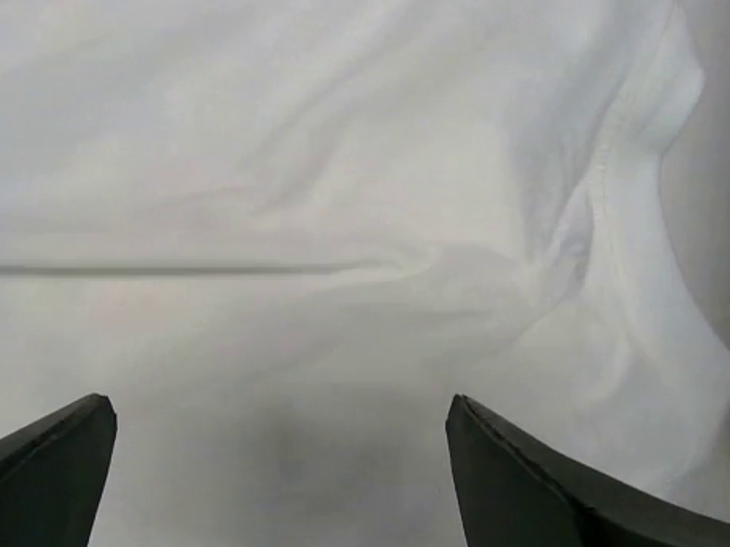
Query: If the gripper moves 90 millimeters in the direction it points, is it still short of the white cloth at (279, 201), or not?
Result: Yes
Query: What's the left-right separation from the fingertips to the white cloth? A rough figure will do.
Result: 6 millimeters to the left
